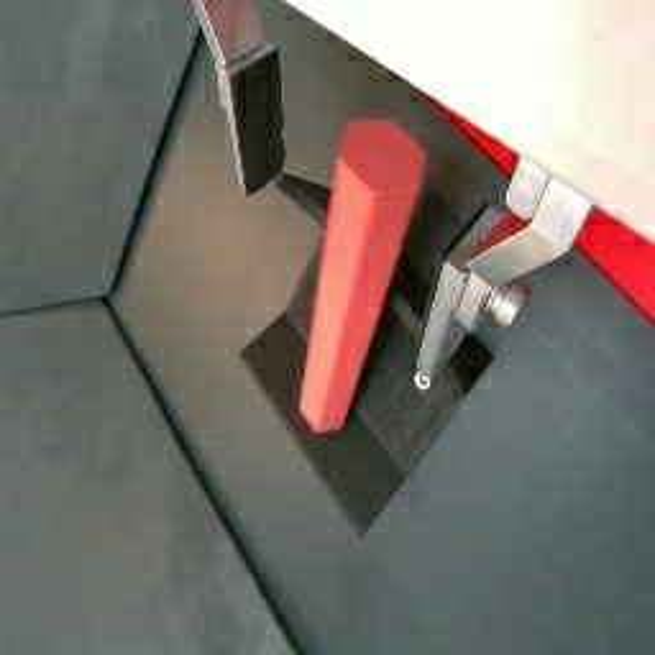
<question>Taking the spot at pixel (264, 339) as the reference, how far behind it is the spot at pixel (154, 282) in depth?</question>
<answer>Approx. 9 cm</answer>
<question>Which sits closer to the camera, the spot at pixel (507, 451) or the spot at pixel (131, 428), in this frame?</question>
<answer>The spot at pixel (507, 451)</answer>
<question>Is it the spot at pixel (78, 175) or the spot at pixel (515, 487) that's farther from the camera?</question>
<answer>The spot at pixel (78, 175)</answer>
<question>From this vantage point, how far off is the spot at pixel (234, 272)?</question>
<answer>Approx. 32 cm</answer>
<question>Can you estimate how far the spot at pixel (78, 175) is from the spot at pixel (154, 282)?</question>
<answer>Approx. 9 cm</answer>
